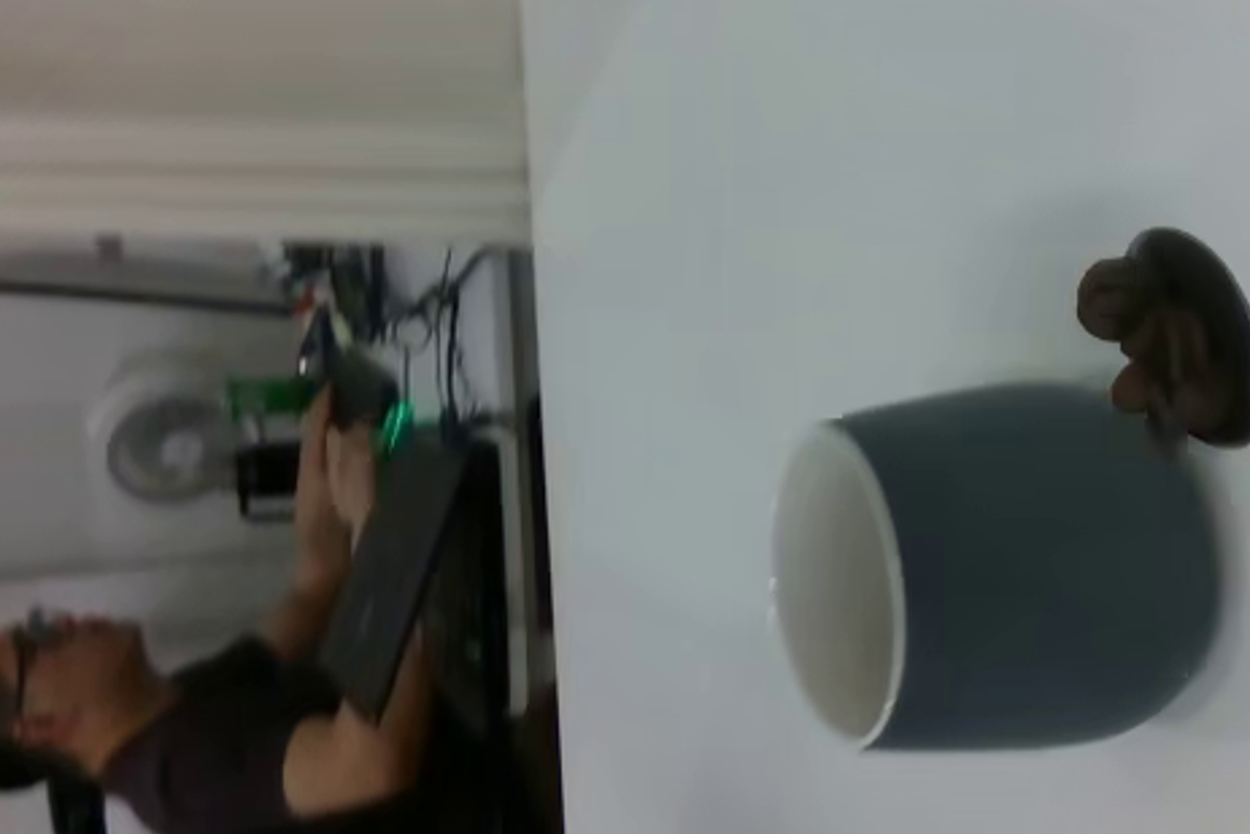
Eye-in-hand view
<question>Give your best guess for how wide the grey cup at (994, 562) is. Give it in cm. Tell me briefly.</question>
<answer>The width across the grey cup at (994, 562) works out to 11.1 cm.</answer>
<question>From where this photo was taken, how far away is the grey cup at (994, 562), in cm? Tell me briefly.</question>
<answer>Measured from the camera, the grey cup at (994, 562) is 36.0 cm away.</answer>
